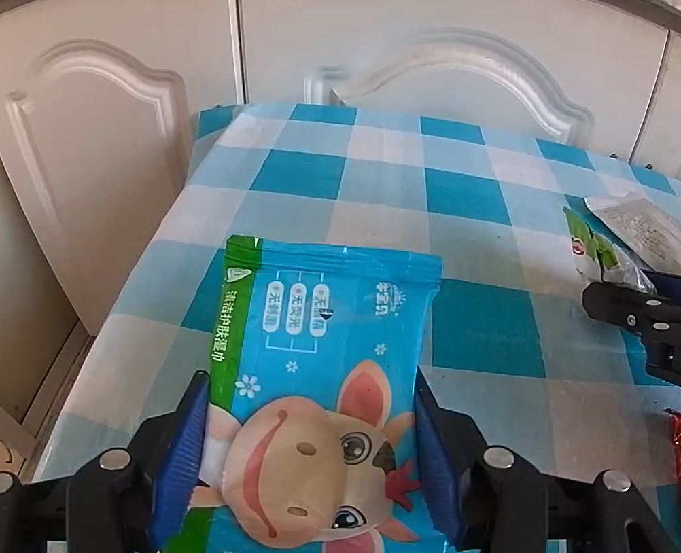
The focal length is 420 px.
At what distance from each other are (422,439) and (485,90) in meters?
0.34

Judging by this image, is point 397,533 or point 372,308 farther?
point 372,308

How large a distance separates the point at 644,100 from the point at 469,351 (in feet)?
1.14

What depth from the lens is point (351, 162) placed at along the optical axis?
290 mm

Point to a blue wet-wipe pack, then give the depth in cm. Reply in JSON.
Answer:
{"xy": [314, 406], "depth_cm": 11.1}

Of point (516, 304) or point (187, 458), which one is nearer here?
point (187, 458)

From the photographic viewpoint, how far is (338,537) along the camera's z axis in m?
0.09

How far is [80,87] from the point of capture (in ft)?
1.20

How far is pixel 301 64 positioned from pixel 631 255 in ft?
1.03

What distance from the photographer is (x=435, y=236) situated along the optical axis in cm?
23.5

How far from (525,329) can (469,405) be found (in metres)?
0.06

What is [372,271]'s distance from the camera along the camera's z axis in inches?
5.23

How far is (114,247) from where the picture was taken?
541 mm

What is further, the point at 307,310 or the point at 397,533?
the point at 307,310

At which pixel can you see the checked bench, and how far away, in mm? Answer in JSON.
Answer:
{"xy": [484, 209], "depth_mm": 260}

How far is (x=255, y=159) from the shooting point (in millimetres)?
285

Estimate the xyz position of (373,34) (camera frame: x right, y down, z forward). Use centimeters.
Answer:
(3.2, -20.9, 31.8)

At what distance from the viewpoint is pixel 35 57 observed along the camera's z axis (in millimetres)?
335

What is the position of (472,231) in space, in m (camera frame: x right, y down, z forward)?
(0.080, -0.027, 0.242)
